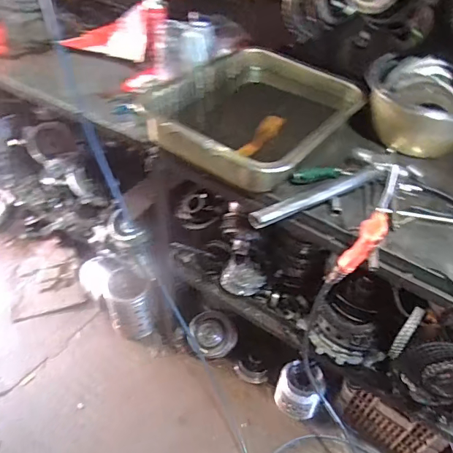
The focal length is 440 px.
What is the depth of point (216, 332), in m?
1.48
